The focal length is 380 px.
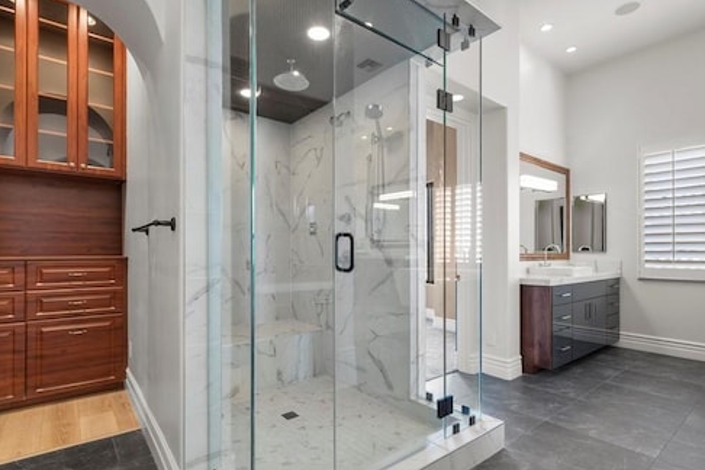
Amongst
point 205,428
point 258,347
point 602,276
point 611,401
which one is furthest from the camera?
point 602,276

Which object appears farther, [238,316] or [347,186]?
[347,186]

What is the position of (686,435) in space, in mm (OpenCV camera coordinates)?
(1976, 1195, 2261)

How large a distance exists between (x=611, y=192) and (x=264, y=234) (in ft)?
13.4

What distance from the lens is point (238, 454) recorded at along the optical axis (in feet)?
4.97

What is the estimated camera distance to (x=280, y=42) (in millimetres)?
2345

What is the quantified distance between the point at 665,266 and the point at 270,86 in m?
4.32

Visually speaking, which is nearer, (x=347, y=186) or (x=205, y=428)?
(x=205, y=428)

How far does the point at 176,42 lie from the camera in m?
1.64

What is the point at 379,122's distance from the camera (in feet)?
8.83

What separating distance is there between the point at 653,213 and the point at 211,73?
457 cm

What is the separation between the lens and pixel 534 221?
13.5ft

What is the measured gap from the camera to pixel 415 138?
2.66m

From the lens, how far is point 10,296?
101 inches

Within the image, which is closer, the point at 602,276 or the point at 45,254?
the point at 45,254

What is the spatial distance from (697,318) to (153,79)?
5.11 m

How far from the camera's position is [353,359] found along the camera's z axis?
8.37 feet

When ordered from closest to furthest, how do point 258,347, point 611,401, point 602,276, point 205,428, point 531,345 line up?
point 205,428
point 258,347
point 611,401
point 531,345
point 602,276

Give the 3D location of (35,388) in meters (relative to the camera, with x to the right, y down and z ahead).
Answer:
(-2.23, 1.08, 2.60)

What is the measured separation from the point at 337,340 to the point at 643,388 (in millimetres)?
2513

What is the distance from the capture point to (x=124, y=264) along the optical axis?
2983 millimetres

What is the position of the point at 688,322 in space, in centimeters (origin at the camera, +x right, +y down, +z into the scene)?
(338, 90, 390)

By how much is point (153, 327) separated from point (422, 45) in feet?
7.72
